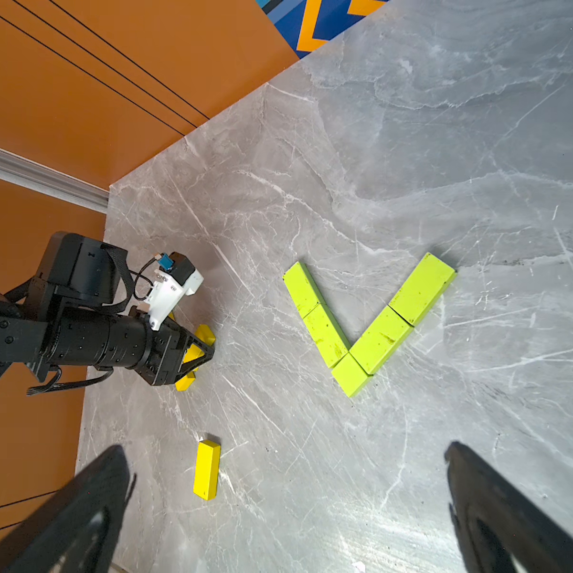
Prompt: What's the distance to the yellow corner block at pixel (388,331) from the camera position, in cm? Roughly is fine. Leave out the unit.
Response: 31

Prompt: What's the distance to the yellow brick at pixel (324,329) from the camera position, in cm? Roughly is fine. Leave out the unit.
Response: 36

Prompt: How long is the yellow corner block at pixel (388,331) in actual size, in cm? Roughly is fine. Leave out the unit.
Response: 6

